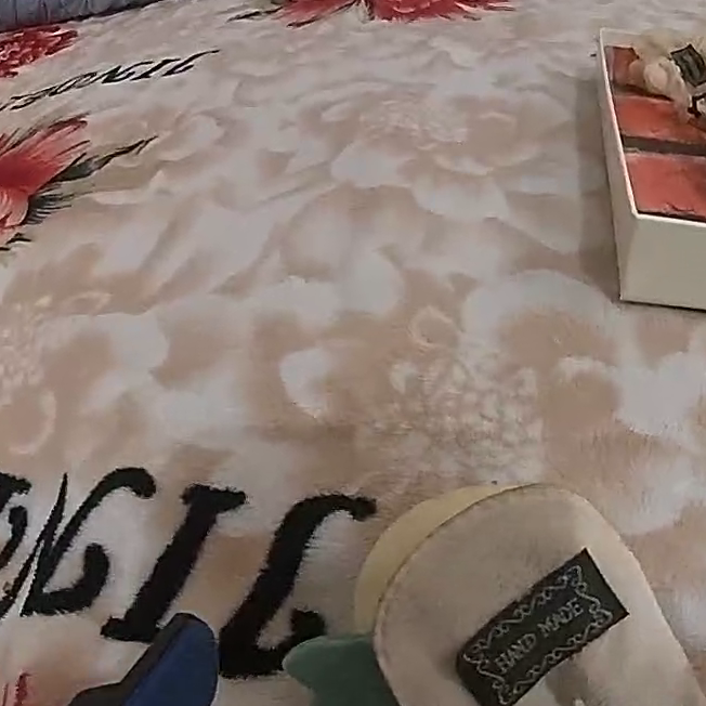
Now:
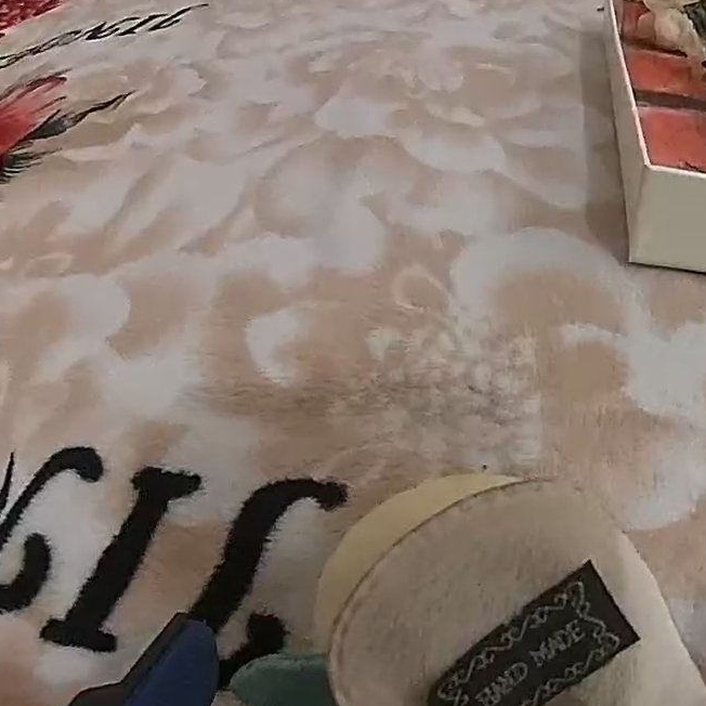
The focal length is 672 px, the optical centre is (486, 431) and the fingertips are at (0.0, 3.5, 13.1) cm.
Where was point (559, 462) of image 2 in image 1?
[559, 480]
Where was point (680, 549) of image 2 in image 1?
[666, 551]
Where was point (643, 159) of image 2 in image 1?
[631, 207]
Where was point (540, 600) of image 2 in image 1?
[545, 581]
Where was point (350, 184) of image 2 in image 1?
[367, 232]
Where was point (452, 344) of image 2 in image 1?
[464, 377]
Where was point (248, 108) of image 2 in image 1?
[267, 157]
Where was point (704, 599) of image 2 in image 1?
[687, 592]
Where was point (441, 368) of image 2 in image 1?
[455, 399]
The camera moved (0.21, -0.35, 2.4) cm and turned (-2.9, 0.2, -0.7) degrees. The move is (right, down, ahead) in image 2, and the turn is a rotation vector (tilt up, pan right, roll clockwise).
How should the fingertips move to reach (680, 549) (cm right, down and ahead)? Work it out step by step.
Same point in image 1: (666, 551)
Lens distortion: small
With the camera's turn undone = (666, 551) rotated by (2.9, -0.2, 0.7) degrees = (661, 518)
Parallax in y = 518 - 549 = -31 px
Pixels from centre = 518 - 431 = 87 px
Depth = (focal length * move down - pixels from centre * move ahead) / parallax = (672 * (-0.35) - 87 * 2.4) / (-31) = (-235.2 - 208.8) / (-31) = -444 / (-31) = 14.3 cm
Right of the camera: about 4.3 cm
Down from the camera: about 2.6 cm
From the fingertips = (right, down, depth) - fingertips = (4.3, 2.6, 14.3) - (0.0, 3.5, 13.1) = (4.3, -0.9, 1.2) cm
Between the fingers? maybe
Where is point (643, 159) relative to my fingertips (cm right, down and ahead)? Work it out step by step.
Same point in image 1: (631, 207)
Lens distortion: too large to triangulate
Estimated depth: about 17.4 cm
Right of the camera: about 4.4 cm
Down from the camera: about -7.6 cm
From the fingertips = (right, down, depth) - fingertips = (4.4, -7.6, 17.4) - (0.0, 3.5, 13.1) = (4.4, -11.1, 4.3) cm
Between the fingers? no
